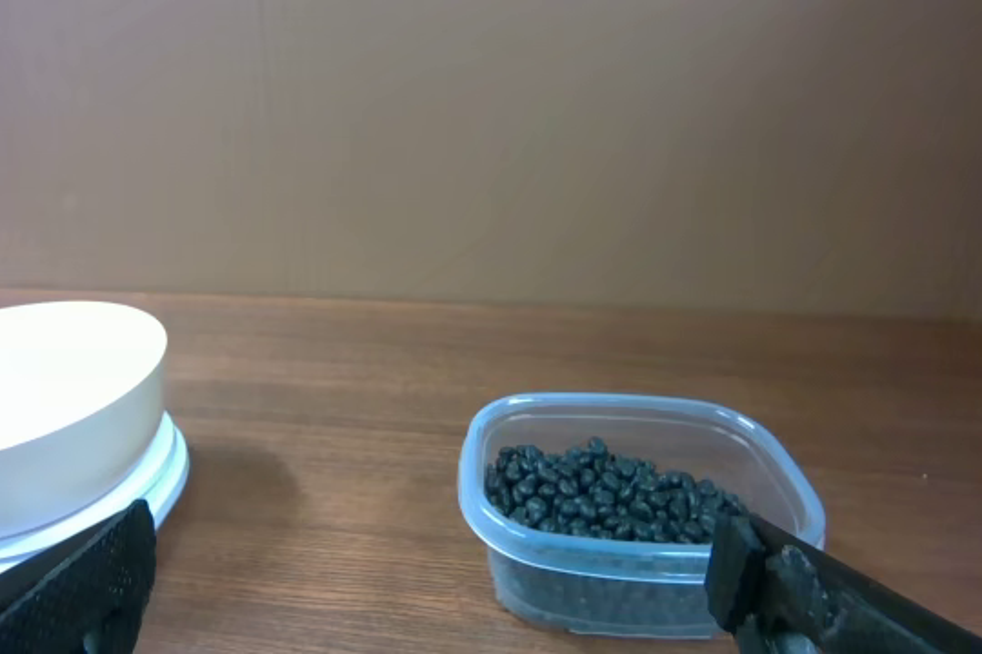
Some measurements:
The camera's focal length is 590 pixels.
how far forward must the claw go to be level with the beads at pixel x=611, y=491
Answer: 15.8 centimetres
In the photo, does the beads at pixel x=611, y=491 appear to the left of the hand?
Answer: no
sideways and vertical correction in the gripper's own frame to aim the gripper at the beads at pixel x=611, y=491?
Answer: right: 8.3 centimetres, down: 12.3 centimetres
